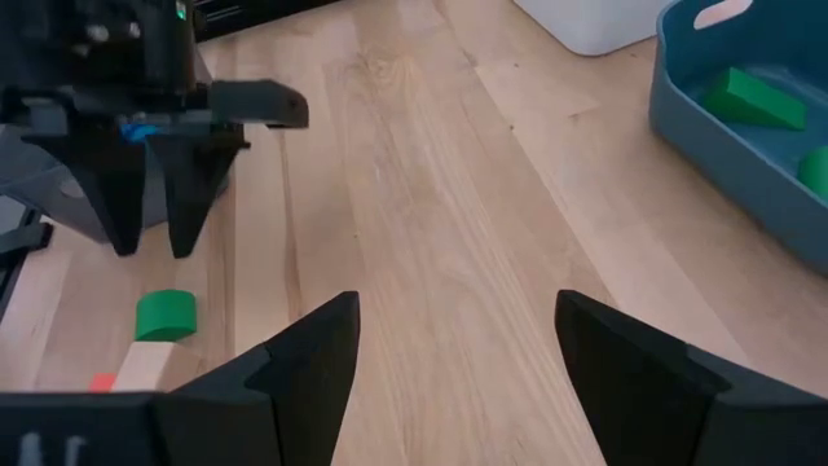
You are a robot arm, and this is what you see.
Operator: With respect to the green block at (x=743, y=101), what is the relative position of the small red-orange block at (x=101, y=381) along the camera's left/right, up/down and forward/back axes? A rough figure will do.
Robot: 418 millimeters left, 181 millimeters down, 34 millimeters back.
Operator: Keeping the small red-orange block at (x=101, y=381) where it is, which way must the teal bin at (x=769, y=43) be moved to reach it, right or left?
Robot: Left.
Operator: With this view, which vertical direction should the gripper go to avoid bumping into the teal bin at (x=769, y=43)?
Robot: Down.
Operator: Is 110 millimeters forward too far, in the sense that the gripper's fingertips would go past the teal bin at (x=769, y=43)? Reply YES or NO.
Robot: NO.
